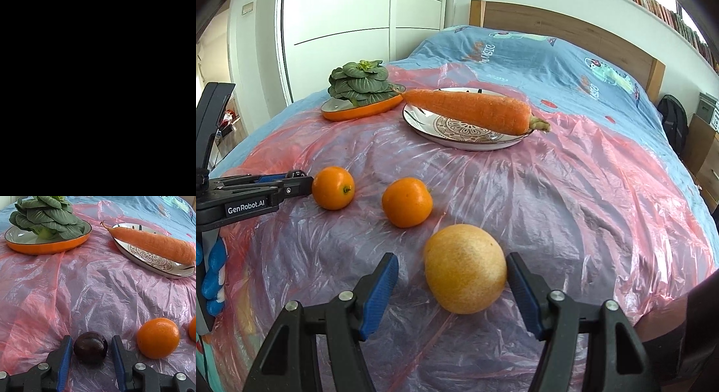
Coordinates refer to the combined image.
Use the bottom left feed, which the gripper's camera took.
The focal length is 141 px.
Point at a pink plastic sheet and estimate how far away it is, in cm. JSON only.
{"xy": [35, 295], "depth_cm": 12.8}
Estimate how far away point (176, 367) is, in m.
0.112
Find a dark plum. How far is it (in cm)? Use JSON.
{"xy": [90, 347], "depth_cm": 10.1}
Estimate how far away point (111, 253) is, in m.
0.219
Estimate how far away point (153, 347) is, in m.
0.108
